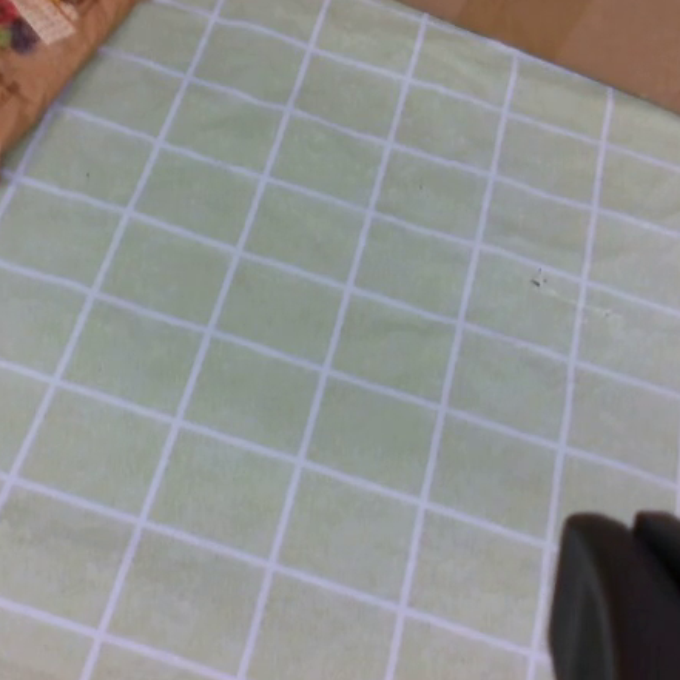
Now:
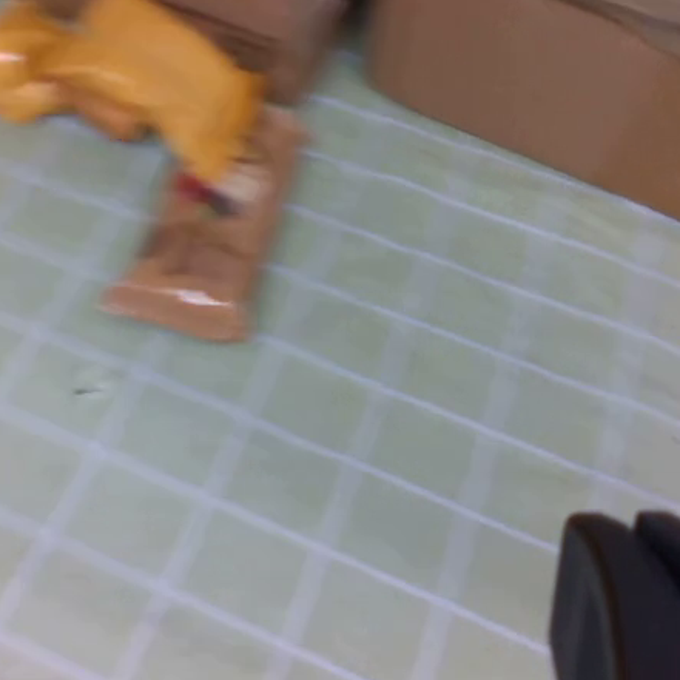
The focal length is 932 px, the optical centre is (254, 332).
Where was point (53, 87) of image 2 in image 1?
out of view
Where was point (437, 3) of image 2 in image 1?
out of view
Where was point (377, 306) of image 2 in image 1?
[231, 166]
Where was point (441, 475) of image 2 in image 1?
[301, 339]
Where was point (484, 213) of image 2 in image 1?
[344, 59]
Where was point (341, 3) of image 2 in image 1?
out of view
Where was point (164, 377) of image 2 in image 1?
[2, 257]
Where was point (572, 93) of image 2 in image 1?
out of view
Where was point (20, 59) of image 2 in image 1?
out of view
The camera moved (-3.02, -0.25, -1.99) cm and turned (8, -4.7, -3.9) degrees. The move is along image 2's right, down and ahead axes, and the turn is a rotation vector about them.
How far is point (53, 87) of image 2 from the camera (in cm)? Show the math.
Same point in image 1: out of view, so can't triangulate
Estimated depth ≈ 46.4 cm
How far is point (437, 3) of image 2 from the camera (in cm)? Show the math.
Same point in image 1: out of view, so can't triangulate
Estimated depth ≈ 46.0 cm
